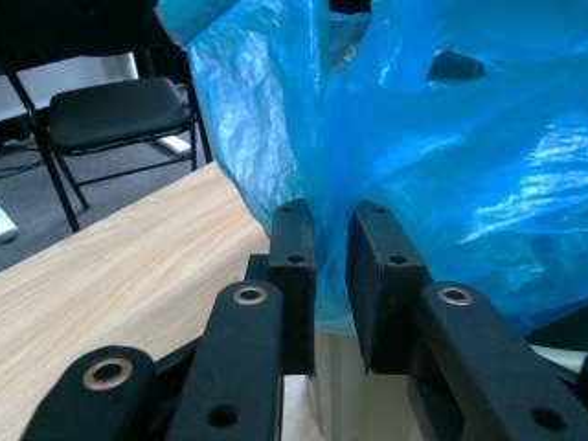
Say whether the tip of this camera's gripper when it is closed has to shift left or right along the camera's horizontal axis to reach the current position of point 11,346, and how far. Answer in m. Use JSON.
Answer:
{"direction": "left", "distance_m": 0.252}

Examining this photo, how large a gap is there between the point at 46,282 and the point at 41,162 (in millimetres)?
1608

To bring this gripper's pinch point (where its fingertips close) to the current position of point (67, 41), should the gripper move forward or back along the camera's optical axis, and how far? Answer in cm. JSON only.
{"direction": "forward", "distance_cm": 74.9}

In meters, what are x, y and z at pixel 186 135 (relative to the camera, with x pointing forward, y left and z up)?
(1.873, 0.506, 0.402)

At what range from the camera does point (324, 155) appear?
0.11 meters

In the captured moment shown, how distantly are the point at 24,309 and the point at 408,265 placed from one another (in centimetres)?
40.9

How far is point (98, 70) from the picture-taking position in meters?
1.64

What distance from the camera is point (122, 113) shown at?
110.9 cm

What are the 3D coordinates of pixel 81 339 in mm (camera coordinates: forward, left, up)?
(345, 185, -103)

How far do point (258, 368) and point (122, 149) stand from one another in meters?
1.90

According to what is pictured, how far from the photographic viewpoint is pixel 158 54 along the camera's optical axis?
2048mm

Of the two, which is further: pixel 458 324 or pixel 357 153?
pixel 357 153

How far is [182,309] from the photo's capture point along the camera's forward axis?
369 mm

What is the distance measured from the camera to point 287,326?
0.265 ft

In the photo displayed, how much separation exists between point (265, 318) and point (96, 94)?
1347 mm

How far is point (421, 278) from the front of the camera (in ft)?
0.26

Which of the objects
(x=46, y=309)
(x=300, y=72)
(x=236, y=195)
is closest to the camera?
(x=300, y=72)

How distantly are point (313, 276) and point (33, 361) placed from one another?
34.9 cm

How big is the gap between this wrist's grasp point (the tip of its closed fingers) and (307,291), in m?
0.04

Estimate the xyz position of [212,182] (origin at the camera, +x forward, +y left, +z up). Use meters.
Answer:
(0.534, 0.109, 0.050)

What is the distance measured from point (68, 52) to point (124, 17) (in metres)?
0.14

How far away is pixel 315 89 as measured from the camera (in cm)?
10.7

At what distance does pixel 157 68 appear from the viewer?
81.67 inches

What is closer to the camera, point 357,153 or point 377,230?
point 377,230

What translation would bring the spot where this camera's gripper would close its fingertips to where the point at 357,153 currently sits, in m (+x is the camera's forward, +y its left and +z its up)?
(0.006, -0.010, 0.028)

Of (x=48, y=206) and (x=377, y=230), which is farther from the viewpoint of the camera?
(x=48, y=206)

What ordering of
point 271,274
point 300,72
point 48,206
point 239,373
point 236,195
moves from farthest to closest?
point 48,206
point 236,195
point 300,72
point 271,274
point 239,373
